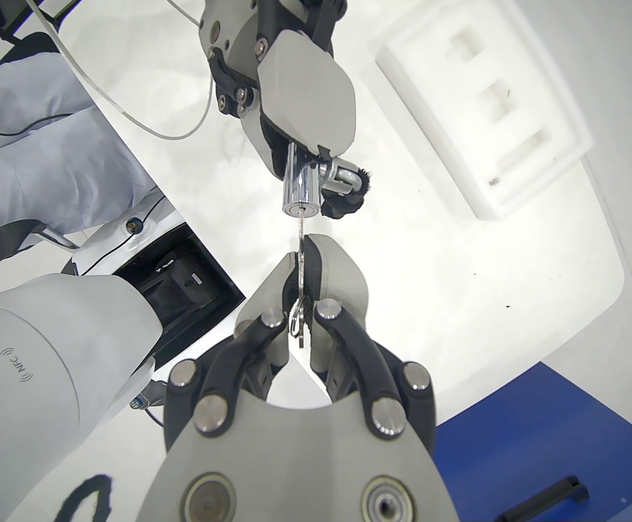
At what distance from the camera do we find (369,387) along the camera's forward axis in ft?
0.207

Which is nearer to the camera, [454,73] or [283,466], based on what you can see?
[283,466]

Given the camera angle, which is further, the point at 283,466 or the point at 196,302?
the point at 196,302

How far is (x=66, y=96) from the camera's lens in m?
0.443

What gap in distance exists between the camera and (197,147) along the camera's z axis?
37.5cm

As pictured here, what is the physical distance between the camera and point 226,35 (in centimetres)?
12.4

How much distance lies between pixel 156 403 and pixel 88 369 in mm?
692

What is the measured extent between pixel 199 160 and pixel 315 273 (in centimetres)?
36.2

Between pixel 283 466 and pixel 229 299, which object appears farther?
pixel 229 299

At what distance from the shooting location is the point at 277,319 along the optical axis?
85mm

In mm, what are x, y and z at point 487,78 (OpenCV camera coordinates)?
(272, -257, 310)

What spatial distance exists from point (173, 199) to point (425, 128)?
0.417 m

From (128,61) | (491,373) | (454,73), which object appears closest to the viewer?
(454,73)

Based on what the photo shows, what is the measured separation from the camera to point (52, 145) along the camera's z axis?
0.432 meters

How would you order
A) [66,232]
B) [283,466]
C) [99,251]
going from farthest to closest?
[99,251] → [66,232] → [283,466]

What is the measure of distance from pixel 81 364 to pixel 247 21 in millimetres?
378

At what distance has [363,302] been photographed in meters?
0.095

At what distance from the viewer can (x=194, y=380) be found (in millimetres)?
71

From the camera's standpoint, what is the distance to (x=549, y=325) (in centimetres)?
40.2

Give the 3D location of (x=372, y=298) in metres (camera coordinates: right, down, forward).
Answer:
(0.121, 0.078, 0.409)

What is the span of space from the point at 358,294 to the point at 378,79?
390mm

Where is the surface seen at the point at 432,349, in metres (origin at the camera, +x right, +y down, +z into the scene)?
(0.241, 0.177, 0.421)

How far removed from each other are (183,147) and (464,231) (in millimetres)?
484
